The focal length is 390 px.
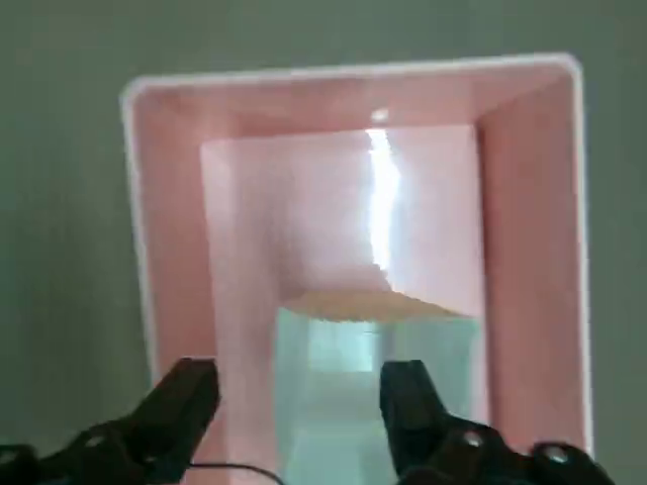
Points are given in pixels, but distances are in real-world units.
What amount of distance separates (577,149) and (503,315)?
134 millimetres

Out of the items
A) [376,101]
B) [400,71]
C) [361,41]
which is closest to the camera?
[400,71]

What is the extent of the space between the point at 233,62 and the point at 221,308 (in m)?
0.19

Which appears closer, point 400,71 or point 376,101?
point 400,71

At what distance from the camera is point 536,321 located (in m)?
0.25

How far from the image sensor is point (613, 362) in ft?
1.04

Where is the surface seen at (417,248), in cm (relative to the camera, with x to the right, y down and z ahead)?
(7.1, 0.1, 30.6)

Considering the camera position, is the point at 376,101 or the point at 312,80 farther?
the point at 376,101

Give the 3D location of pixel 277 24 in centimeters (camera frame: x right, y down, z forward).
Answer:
(-3.7, -16.9, 29.5)

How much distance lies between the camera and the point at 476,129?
302 millimetres

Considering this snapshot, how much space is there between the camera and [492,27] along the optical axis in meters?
0.30

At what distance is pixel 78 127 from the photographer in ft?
0.97

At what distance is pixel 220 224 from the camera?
0.30m

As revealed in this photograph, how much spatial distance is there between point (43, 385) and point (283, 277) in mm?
207

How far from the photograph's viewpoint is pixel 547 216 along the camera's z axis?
234mm

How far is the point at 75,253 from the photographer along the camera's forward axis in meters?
0.30

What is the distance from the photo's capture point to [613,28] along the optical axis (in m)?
0.30

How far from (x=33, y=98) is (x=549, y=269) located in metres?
0.38

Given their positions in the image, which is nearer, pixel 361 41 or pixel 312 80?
pixel 312 80

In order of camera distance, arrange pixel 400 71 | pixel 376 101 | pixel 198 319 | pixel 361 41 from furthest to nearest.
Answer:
pixel 361 41, pixel 198 319, pixel 376 101, pixel 400 71

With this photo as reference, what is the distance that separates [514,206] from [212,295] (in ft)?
0.76

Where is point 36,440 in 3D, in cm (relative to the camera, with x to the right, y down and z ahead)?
(-22.9, 15.3, 30.7)

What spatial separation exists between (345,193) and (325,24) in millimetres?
129
